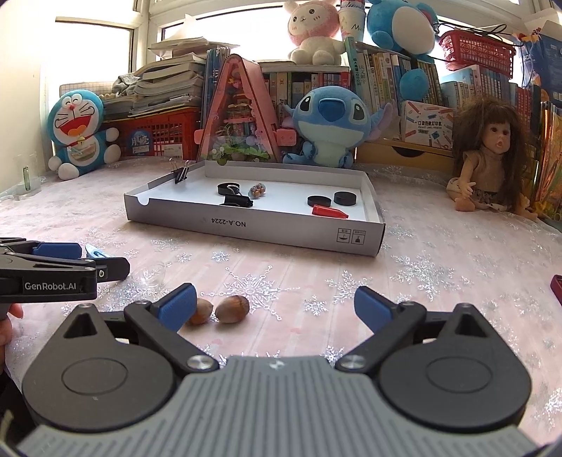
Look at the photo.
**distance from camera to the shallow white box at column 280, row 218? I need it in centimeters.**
around 24.7 cm

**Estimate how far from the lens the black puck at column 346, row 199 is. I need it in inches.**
around 14.3 in

